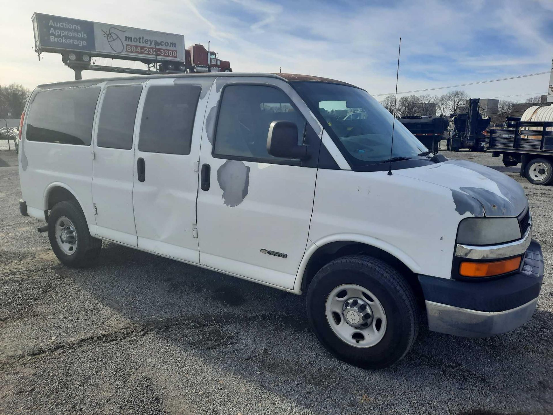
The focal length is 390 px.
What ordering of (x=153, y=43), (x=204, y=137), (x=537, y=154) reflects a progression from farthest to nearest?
(x=153, y=43) > (x=537, y=154) > (x=204, y=137)

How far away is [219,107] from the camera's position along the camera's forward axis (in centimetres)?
339

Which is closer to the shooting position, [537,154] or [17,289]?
[17,289]

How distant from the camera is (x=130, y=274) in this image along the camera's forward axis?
470 centimetres

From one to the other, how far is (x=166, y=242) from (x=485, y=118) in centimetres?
2201

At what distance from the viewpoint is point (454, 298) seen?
95.7 inches

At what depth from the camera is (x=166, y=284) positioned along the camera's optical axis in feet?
14.5

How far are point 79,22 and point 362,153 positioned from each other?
43059 mm

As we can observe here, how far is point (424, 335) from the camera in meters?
3.39

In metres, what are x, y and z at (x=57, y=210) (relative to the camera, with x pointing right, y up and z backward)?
(-2.68, -0.04, -4.72)

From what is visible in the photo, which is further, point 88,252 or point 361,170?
point 88,252

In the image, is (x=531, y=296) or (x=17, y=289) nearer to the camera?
(x=531, y=296)

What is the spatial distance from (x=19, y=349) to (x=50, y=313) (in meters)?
0.60

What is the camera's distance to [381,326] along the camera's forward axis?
8.91 feet

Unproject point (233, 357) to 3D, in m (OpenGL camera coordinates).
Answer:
(-0.34, -1.17, -3.03)

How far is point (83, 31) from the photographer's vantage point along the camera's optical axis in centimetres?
3759

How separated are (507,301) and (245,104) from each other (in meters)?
2.43

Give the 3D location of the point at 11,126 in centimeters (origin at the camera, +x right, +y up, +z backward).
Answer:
(-3721, 1137, -5412)

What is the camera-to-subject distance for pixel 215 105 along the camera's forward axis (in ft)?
11.2

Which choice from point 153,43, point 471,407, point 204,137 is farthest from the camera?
point 153,43

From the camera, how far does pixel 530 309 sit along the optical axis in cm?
260

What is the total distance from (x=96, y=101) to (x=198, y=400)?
11.1ft

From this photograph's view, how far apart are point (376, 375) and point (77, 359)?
7.50 feet
